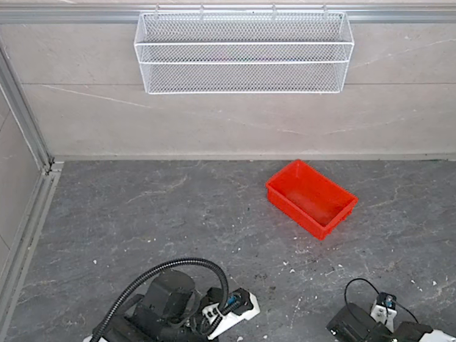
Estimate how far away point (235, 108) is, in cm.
115.4
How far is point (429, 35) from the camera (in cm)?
99.8
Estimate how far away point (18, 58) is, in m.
1.034
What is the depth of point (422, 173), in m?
1.216
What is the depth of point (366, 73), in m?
1.062
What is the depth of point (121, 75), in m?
1.066
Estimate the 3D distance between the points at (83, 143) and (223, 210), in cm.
45.0
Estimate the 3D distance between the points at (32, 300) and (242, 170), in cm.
60.0
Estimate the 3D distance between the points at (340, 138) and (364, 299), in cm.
46.2
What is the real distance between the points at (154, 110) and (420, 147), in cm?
74.0
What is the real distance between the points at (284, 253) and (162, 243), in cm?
28.9
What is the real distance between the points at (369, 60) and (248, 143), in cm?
38.0
